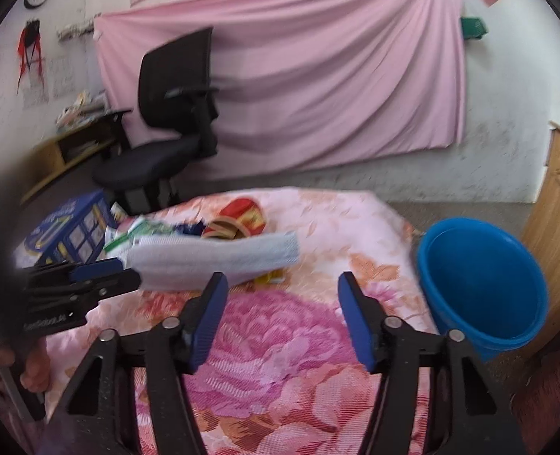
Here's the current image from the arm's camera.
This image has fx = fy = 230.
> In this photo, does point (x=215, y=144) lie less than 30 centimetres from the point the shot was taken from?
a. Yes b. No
b. No
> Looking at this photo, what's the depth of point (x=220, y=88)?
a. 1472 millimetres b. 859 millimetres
b. 859 millimetres
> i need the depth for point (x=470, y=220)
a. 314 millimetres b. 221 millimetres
a. 314 millimetres
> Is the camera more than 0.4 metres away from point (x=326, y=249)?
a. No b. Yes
a. No
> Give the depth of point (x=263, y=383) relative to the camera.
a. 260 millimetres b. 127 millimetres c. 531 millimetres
b. 127 millimetres
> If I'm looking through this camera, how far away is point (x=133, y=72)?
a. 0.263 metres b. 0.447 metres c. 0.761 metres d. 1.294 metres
c. 0.761 metres
